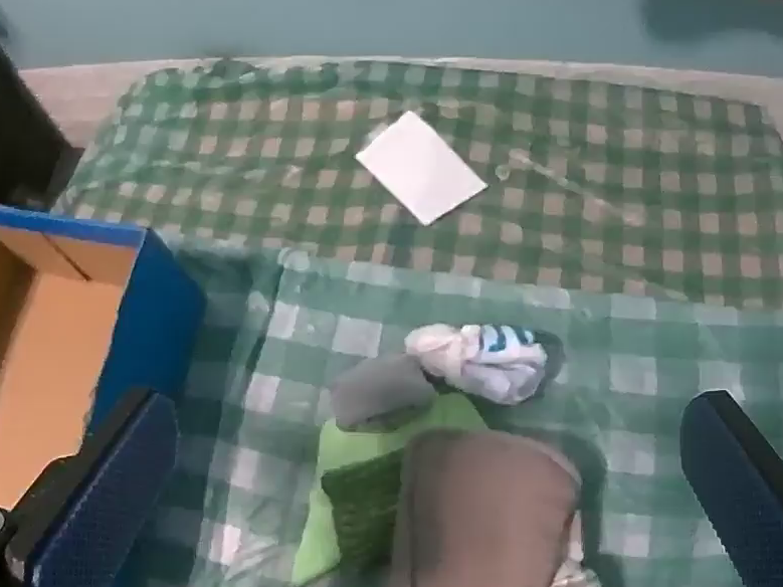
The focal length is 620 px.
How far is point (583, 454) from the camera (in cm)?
40.3
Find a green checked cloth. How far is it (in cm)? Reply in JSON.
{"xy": [611, 186], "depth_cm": 91.5}
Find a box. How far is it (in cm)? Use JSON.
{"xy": [19, 323], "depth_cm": 48.4}
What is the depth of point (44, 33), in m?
1.01
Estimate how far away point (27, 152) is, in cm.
117.2
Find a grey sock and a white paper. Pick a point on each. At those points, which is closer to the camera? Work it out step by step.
Grey sock: at (382, 390), depth: about 40.4 cm
White paper: at (410, 159), depth: about 94.9 cm
Comparison: 40.4 < 94.9
Closer to the camera: grey sock
